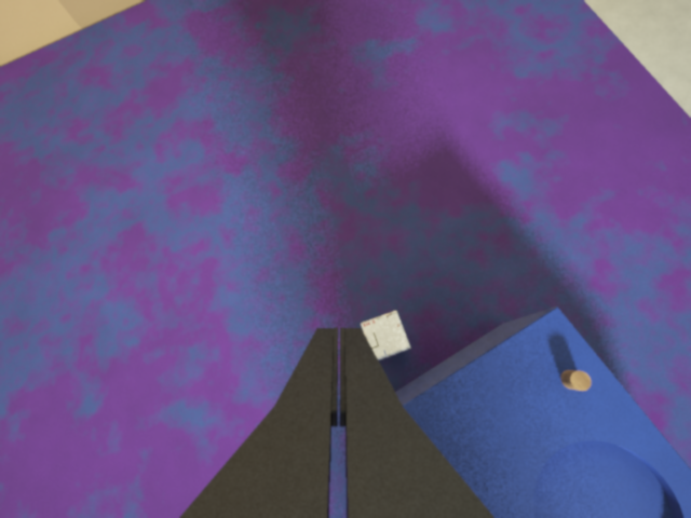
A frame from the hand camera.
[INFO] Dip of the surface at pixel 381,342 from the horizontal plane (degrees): 0°
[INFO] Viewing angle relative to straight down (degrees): 18°
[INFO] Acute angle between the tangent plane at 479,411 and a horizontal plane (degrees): 0°
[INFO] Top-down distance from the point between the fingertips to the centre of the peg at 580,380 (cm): 9 cm
